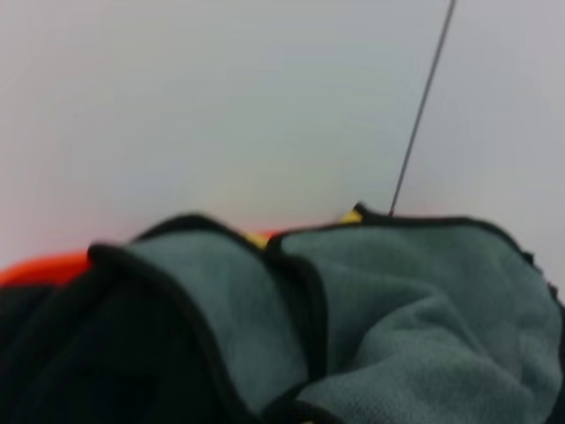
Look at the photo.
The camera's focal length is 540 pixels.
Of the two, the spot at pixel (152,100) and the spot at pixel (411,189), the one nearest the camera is the spot at pixel (152,100).
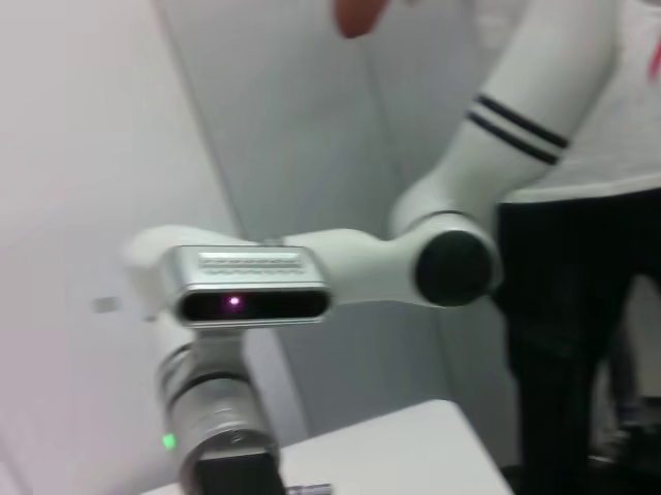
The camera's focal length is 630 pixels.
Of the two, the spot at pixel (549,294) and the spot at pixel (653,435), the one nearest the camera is the spot at pixel (549,294).
